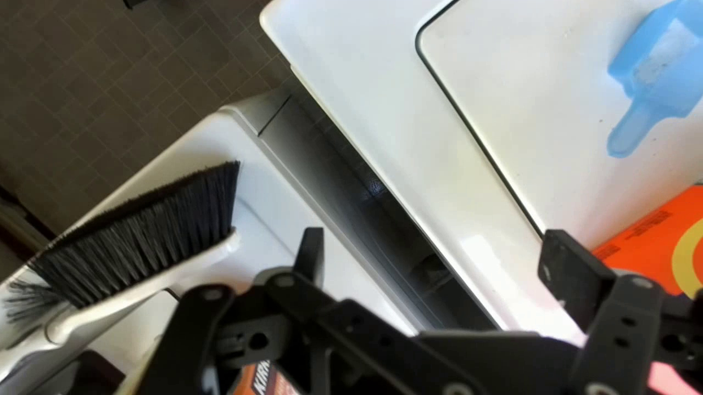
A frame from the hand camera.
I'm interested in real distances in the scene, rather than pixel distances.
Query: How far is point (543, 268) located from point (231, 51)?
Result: I'd say 1192mm.
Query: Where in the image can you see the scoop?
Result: (659, 66)
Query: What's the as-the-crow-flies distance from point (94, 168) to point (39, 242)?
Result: About 265mm apart.
